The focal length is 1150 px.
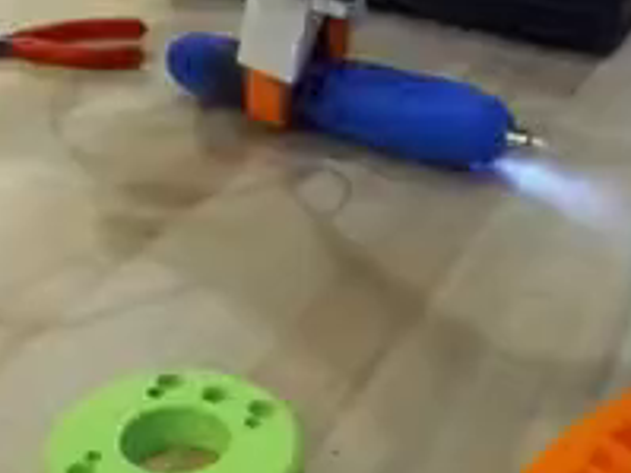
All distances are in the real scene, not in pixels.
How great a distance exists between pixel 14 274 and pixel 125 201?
0.083m

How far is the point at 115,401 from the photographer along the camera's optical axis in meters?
0.423

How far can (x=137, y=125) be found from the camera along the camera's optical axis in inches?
26.70

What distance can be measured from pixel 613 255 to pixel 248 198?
187 millimetres

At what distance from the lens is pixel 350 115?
25.61 inches

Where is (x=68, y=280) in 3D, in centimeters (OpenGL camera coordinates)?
(-11.1, -2.1, -53.3)

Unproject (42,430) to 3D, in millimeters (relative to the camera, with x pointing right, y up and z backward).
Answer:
(-102, -73, -440)

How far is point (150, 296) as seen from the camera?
52.4 centimetres

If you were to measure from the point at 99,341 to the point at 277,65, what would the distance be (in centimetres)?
21.1

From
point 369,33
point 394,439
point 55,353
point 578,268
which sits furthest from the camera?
point 369,33

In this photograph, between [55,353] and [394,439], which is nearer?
[394,439]

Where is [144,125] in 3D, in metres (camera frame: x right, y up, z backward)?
(-0.096, 0.061, -0.679)

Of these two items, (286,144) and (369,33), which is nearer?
(286,144)

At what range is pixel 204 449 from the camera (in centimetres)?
42.1

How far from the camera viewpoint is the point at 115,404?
0.421 metres

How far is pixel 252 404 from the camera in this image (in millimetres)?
422

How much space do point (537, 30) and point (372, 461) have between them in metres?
0.463

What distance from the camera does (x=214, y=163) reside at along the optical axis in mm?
640

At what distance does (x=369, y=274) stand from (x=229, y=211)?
0.090 metres

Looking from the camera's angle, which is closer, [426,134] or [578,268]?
[578,268]

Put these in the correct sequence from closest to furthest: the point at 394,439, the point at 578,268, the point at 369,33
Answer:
the point at 394,439 < the point at 578,268 < the point at 369,33

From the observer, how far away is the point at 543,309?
519 mm

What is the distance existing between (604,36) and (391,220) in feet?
0.921
